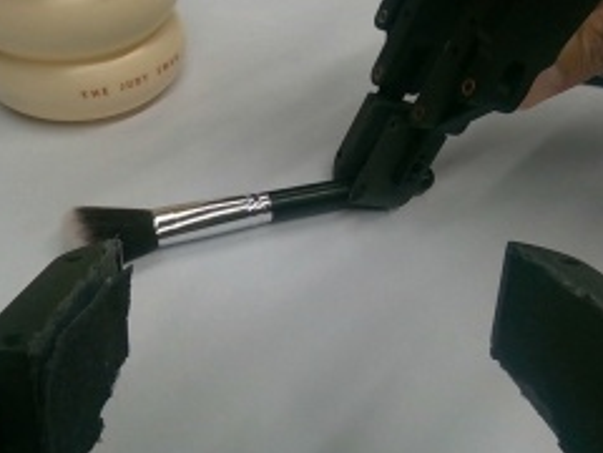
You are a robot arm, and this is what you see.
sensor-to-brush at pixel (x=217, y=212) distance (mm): 215
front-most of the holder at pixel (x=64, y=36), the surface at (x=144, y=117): holder at pixel (x=64, y=36)
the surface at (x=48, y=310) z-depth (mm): 74
